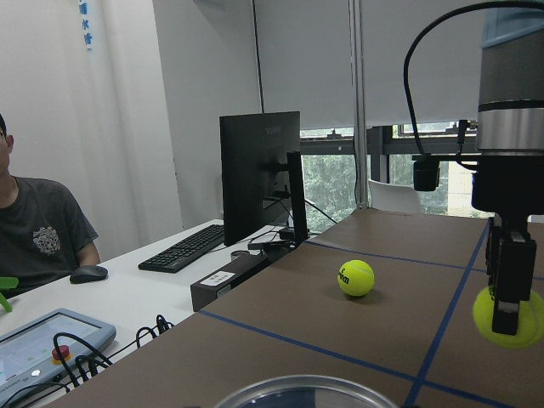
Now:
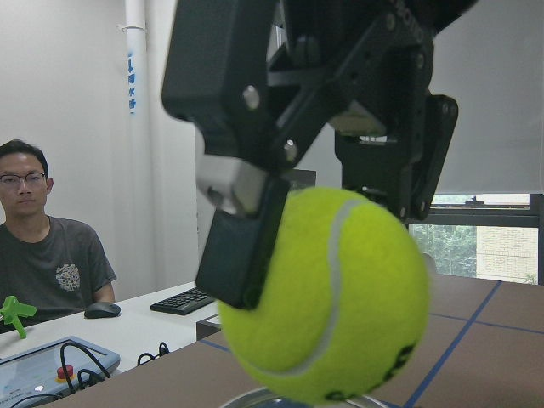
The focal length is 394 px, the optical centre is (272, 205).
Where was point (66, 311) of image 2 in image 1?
[49, 275]
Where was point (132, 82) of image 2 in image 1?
[84, 12]
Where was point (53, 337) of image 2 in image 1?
[41, 310]
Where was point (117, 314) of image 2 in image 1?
[105, 277]
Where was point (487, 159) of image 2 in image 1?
[470, 84]
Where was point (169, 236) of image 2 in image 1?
[146, 182]
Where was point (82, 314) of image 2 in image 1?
[67, 278]
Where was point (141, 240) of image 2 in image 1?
[117, 188]
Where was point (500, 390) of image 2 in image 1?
[508, 349]
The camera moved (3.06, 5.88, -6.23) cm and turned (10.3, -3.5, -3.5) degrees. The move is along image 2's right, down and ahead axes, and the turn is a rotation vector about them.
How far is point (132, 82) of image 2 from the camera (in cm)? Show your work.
Same point in image 1: (84, 12)
Lens distortion: small
Corrected for the turn = (84, 12) rotated by (-10.3, 3.5, 3.5) degrees = (133, 88)
Shift in y = 88 - 82 = 6 px, too small to triangulate
Estimated depth ≈ 247.7 cm
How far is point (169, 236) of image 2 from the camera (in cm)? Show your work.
Same point in image 1: (146, 182)
Lens distortion: small
Corrected for the turn = (146, 182) rotated by (-10.3, 3.5, 3.5) degrees = (171, 246)
Shift in y = 246 - 236 = 10 px
Pixels from centre = 246 - 205 = 41 px
Depth = (focal length × move down - pixels from centre × move ahead) / shift = (394 × 5.88 - 41 × (-6.23)) / 10 = (2316.72 - (-255.43)) / 10 = 2572.15 / 10 = 257.2 cm
